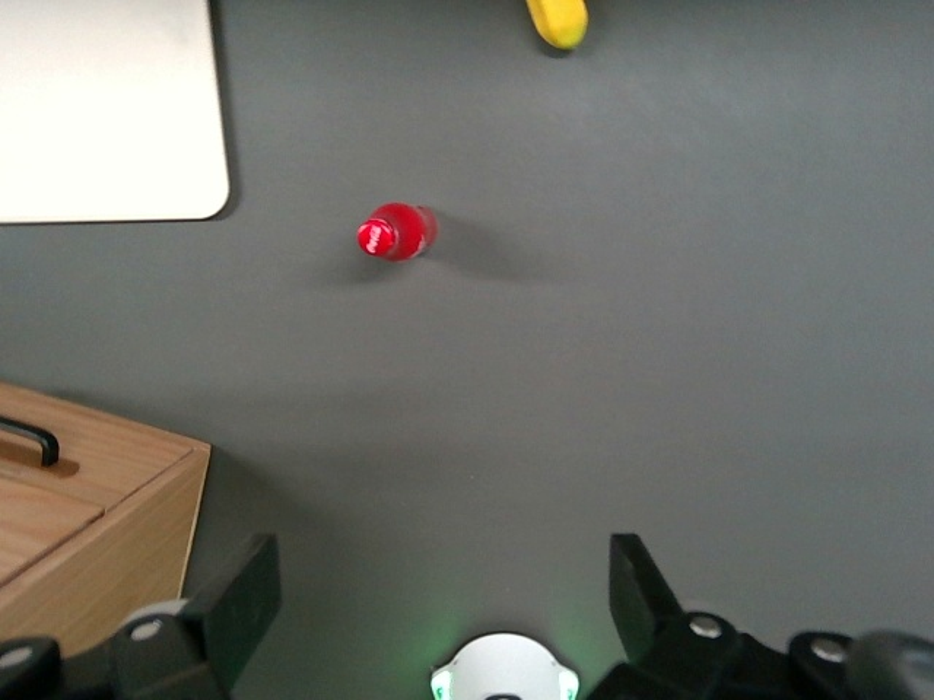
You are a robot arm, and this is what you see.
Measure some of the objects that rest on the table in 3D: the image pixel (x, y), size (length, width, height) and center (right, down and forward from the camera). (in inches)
1. red bottle: [394, 231]; [1.8, 1.7, 7.2]; [-2.1, -4.3, 20.0] in

